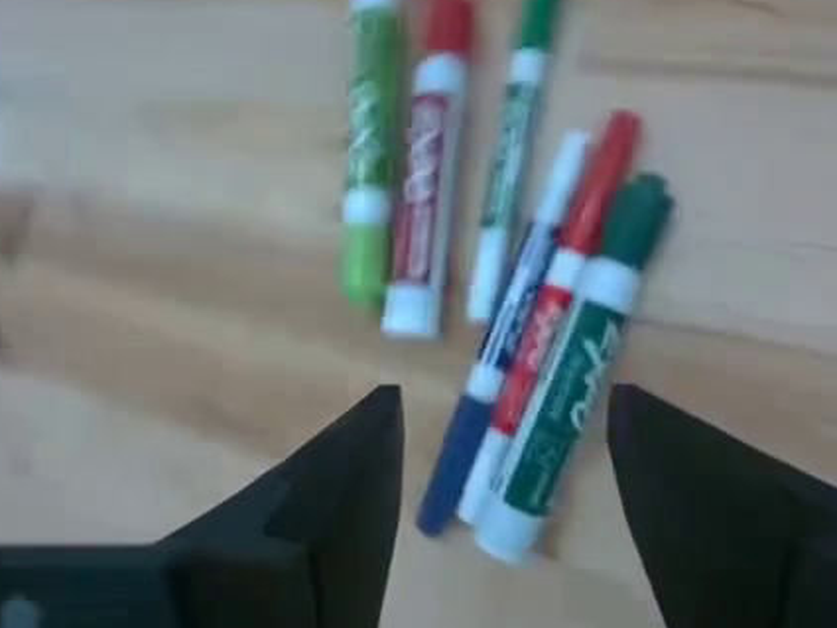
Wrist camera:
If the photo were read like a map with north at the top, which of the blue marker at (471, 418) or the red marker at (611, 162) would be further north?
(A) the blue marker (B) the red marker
(B)
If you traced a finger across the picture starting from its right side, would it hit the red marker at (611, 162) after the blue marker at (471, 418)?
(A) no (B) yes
(A)
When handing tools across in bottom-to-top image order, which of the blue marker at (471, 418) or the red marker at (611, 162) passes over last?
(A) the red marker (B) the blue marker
(A)
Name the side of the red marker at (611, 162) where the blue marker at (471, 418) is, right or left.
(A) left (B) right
(A)
